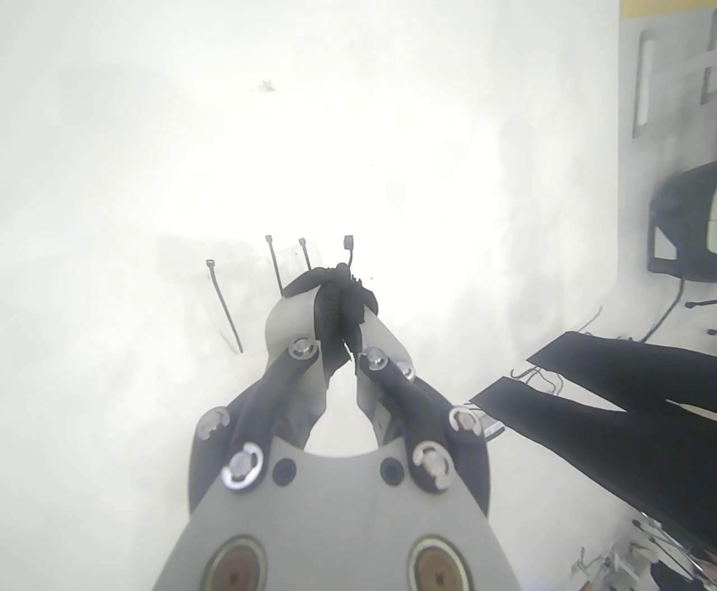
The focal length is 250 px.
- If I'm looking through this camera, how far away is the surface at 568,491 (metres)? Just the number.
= 1.894
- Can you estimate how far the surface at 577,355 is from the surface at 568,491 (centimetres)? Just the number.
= 200.8
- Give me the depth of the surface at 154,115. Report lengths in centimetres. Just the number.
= 17.8
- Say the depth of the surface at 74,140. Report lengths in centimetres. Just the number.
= 16.6
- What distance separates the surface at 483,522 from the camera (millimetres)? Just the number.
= 51
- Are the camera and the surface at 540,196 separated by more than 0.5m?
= no
